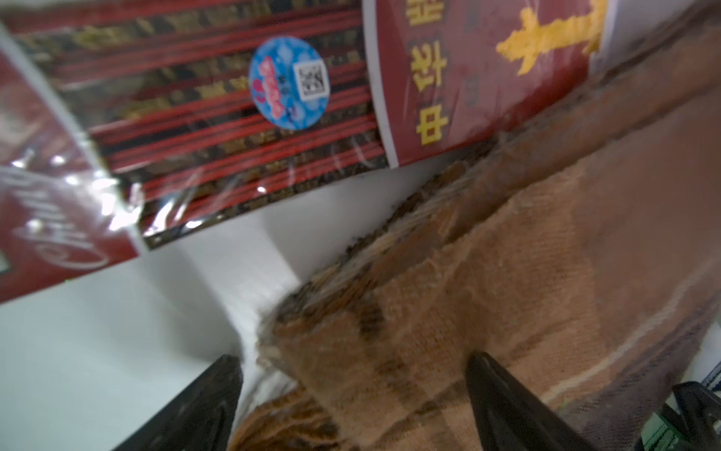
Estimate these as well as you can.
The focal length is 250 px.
Input: does the surface at x=468, y=325 exceed 4.5 cm in distance from the camera
Output: yes
Input: Less than 7.2 cm from the camera: is that where the surface at x=501, y=326 is?
Output: no
Input: Is the surface at x=357, y=74 or the surface at x=403, y=399 the nearer one?
Output: the surface at x=357, y=74
Input: I want to know how far the surface at x=128, y=336 is from the camera.
Output: 8.2 cm
Input: Looking at this photo, what's the depth of the surface at x=145, y=407?
Output: 9.3 cm
